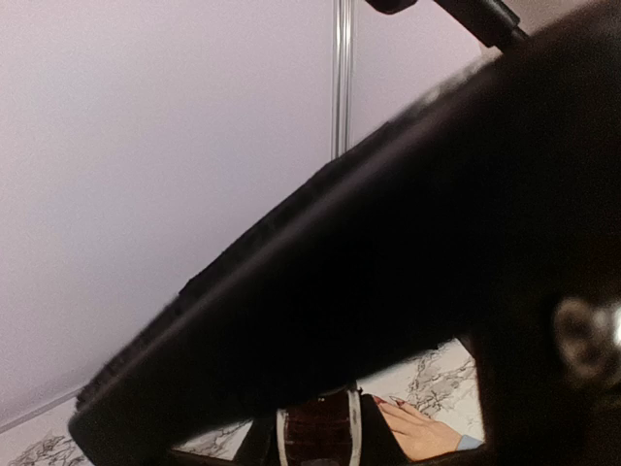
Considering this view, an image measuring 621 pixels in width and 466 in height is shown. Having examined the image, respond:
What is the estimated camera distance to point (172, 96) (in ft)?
1.39

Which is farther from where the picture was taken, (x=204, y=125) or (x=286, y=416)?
(x=204, y=125)

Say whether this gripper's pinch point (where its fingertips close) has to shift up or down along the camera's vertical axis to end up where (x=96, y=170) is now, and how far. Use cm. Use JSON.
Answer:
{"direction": "up", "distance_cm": 14.6}

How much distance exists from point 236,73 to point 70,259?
392 millimetres

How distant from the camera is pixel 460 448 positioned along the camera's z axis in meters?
0.29

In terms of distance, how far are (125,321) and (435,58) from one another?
2.367 ft

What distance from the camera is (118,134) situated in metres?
0.38

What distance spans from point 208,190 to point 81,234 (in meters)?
0.22

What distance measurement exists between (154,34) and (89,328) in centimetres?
44.8

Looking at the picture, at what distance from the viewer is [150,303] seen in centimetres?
49.0

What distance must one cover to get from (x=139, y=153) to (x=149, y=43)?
0.16 meters

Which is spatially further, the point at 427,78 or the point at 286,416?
the point at 427,78

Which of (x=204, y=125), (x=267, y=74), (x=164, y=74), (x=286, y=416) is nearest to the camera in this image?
(x=286, y=416)

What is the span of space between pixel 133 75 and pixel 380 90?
479 millimetres

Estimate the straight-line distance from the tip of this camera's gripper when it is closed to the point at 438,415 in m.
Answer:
0.38

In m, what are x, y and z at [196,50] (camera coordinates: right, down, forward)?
(-0.185, -0.290, 0.425)

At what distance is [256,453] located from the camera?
0.203ft

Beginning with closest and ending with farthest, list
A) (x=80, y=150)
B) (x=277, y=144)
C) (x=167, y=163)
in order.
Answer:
1. (x=80, y=150)
2. (x=167, y=163)
3. (x=277, y=144)

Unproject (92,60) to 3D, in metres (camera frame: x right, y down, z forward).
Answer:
(-0.293, -0.233, 0.316)

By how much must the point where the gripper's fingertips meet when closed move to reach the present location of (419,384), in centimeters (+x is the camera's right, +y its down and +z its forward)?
(15.0, 16.1, 34.1)

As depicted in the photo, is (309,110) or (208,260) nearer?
(208,260)

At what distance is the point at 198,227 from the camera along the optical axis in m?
0.53

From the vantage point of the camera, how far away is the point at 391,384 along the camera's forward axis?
1.436 ft

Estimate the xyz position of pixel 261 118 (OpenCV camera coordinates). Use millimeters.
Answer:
(-101, -218, 565)

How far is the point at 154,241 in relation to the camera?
0.47 m

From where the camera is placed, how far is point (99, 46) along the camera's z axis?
31.5 cm

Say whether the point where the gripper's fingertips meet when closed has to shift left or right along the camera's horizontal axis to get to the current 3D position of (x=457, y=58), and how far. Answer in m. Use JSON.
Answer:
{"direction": "right", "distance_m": 0.259}
